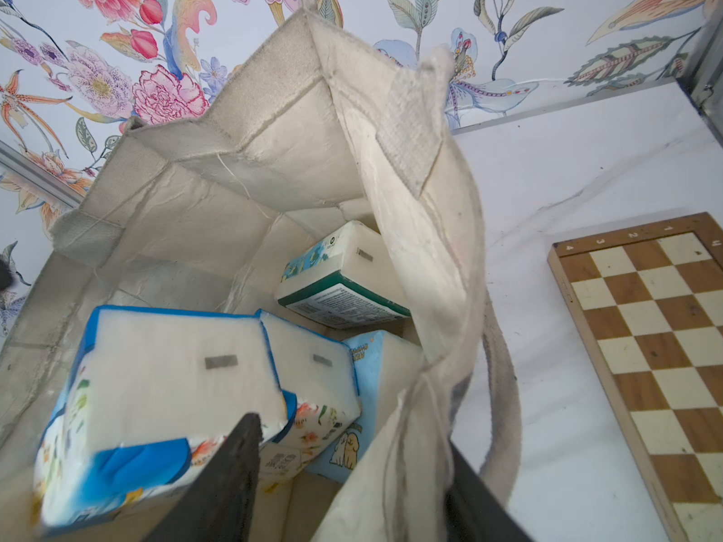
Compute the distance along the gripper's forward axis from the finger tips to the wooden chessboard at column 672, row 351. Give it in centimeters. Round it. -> 12
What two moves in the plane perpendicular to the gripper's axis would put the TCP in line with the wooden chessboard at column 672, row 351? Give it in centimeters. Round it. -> 26 to the right, then 8 down
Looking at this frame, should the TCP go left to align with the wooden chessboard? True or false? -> False
